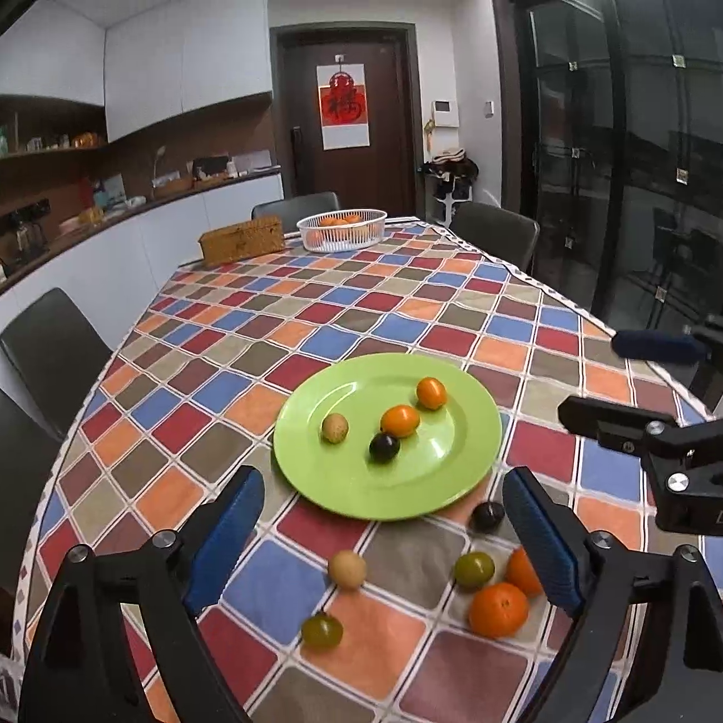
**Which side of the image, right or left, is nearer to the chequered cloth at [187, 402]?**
left

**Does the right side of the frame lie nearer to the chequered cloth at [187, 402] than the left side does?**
no

